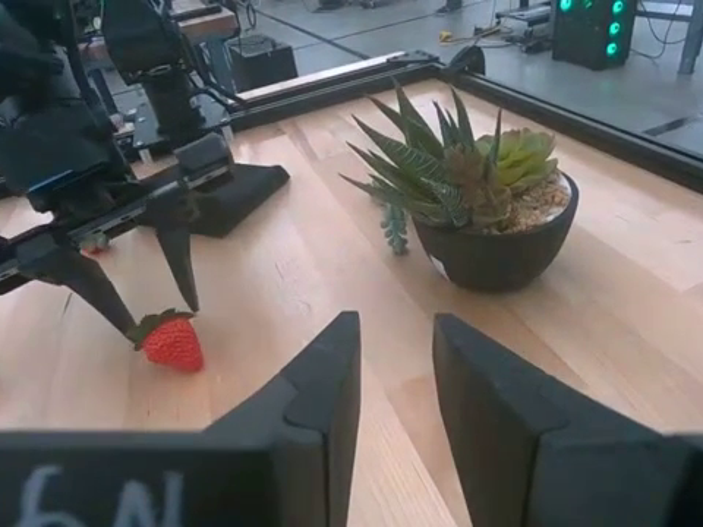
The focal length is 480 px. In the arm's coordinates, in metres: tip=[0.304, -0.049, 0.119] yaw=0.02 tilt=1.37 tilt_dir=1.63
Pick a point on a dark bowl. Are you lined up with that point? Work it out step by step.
Dark bowl: pixel (489, 191)
Where the gripper would land, going straight down: below the image
Error right in the image ≈ 0.054 m
Error up in the image ≈ 0.148 m
Image right, in the arm's axes = (cos(yaw), sin(yaw)) = (cos(0.02), sin(0.02)) = (1.000, 0.020)
Image up, in the arm's axes = (-sin(yaw), cos(yaw)) = (-0.020, 1.000)
Move = error right × image right + error up × image up = 0.054 × (1.000, 0.020) + 0.148 × (-0.020, 1.000) = (0.051, 0.149) m
Target = tip + move = (0.304, -0.049) + (0.051, 0.149) = (0.355, 0.100) m
Distance to move = √(0.051² + 0.149²) = 0.157 m
Lined up (within 0.02 m)? 0.157 ≥ 0.02, so no
